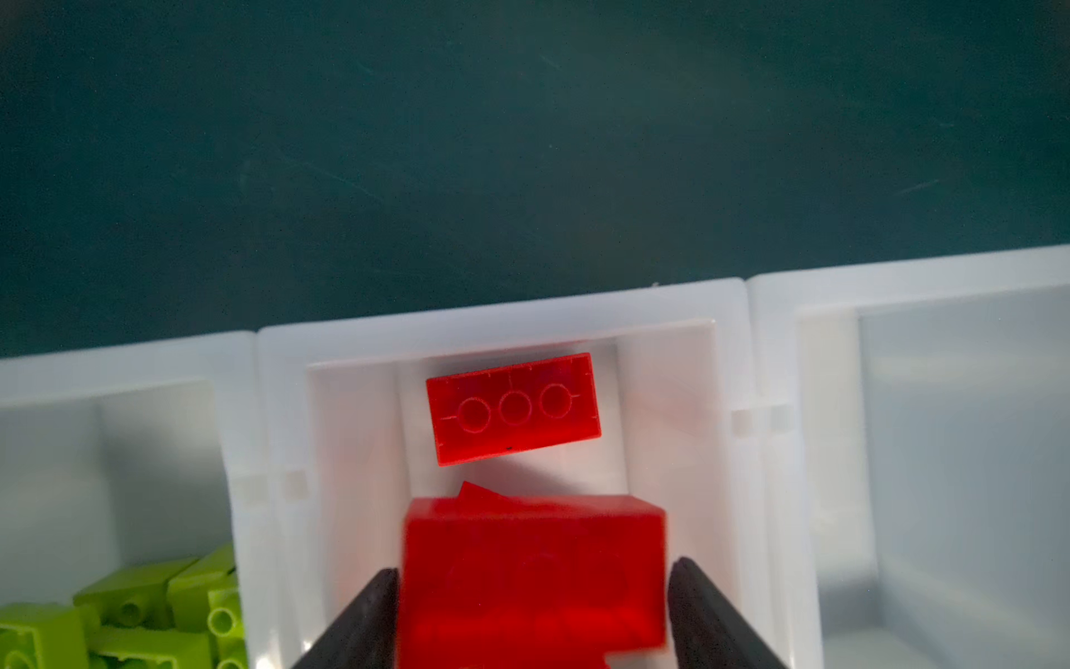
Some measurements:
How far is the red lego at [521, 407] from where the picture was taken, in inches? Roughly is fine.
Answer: Along the camera's viewing axis, the red lego at [521, 407] is 6 in out.
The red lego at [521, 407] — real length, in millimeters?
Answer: The actual length of the red lego at [521, 407] is close to 62 mm.
